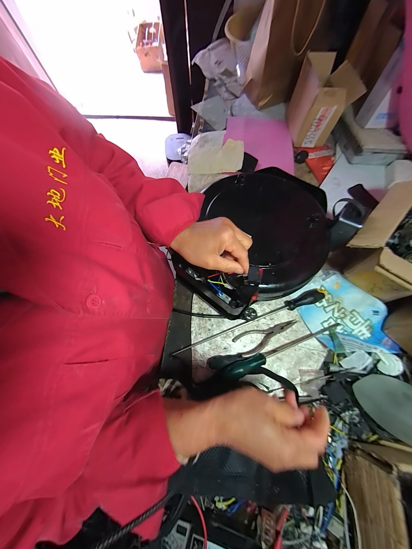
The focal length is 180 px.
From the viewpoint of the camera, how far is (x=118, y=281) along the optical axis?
224 mm

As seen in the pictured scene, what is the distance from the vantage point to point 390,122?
524mm

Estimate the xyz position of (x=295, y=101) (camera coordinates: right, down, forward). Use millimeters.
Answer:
(325, -626, 668)

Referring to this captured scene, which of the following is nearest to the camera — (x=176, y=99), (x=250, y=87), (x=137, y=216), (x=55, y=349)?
(x=55, y=349)

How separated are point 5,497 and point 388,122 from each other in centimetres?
96.7

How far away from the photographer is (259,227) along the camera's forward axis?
0.39 m

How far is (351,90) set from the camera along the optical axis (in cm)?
51.7

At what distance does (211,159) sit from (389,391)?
0.72 m

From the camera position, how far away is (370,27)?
0.52m

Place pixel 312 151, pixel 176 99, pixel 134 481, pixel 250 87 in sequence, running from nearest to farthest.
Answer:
pixel 134 481 < pixel 312 151 < pixel 250 87 < pixel 176 99

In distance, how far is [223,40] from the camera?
87.1cm

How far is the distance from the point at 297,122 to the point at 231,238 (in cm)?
77.7

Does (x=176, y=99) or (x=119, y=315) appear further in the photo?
(x=176, y=99)

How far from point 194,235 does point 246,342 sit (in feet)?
0.95

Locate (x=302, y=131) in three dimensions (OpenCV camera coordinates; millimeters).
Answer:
(312, -462, 596)

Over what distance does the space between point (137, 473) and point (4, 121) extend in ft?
1.16

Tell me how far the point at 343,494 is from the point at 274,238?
470mm

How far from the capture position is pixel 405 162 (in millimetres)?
554

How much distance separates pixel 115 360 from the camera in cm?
20.6

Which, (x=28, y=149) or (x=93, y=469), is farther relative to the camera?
(x=93, y=469)

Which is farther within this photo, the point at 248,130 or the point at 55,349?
the point at 248,130

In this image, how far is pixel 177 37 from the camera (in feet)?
4.05

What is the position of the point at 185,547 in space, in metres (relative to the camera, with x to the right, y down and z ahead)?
(-0.032, 0.421, 0.285)
